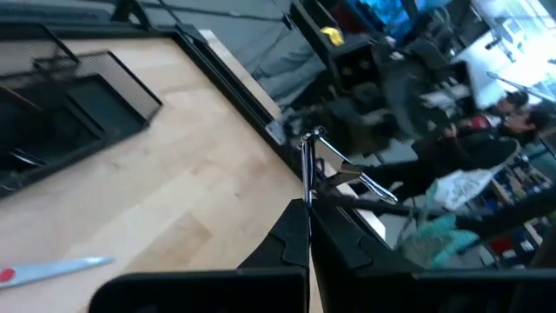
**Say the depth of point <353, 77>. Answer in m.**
I'd estimate 0.287 m.

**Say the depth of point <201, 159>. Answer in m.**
I'd estimate 0.452 m.

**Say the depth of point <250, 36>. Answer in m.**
I'd estimate 3.351 m.

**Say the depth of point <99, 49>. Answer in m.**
I'd estimate 0.434 m.

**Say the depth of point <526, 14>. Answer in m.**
I'd estimate 3.517 m.

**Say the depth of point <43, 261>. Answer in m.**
I'd estimate 0.245 m.

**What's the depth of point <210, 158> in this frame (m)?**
Somewhere near 0.470 m.

